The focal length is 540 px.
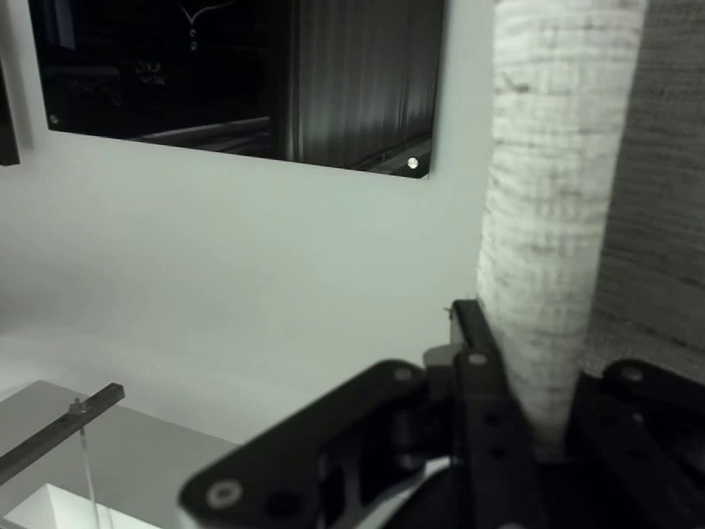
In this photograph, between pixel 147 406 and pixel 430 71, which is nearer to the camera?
pixel 430 71

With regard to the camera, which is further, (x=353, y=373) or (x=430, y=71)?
(x=353, y=373)

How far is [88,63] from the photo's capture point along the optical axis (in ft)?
5.573

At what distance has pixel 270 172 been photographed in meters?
1.529

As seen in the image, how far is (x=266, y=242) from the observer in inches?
63.01

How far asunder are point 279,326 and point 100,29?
103.4cm

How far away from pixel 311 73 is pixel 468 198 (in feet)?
1.694

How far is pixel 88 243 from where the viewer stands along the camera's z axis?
6.328ft

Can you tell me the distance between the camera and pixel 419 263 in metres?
1.415

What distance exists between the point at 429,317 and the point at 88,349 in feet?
4.536

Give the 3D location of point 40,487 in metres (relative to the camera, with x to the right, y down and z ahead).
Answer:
(-0.988, 0.709, 1.756)

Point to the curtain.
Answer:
(557, 184)

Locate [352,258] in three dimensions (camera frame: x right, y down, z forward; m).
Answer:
(0.000, -0.017, 1.495)

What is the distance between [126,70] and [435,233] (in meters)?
1.050

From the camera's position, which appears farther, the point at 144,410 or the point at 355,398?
the point at 144,410

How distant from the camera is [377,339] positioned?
1.532 meters

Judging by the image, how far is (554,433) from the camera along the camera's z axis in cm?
10.0

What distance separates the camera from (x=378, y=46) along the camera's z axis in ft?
4.283
